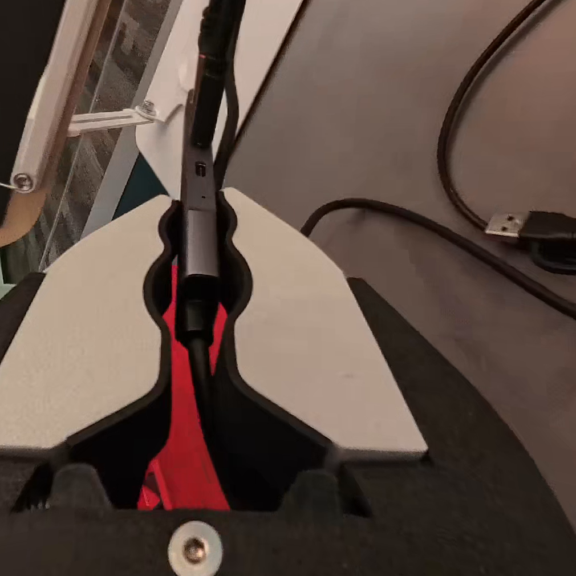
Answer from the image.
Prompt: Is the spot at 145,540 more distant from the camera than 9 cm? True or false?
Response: false

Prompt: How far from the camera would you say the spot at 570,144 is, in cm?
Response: 19.0 cm or so.

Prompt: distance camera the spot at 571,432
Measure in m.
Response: About 0.191 m from the camera.

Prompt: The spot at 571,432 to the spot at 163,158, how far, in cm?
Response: approx 33.8 cm

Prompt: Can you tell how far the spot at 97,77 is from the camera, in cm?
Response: I'd estimate 248.2 cm.

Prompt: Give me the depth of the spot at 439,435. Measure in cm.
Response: Somewhere near 7.4 cm.

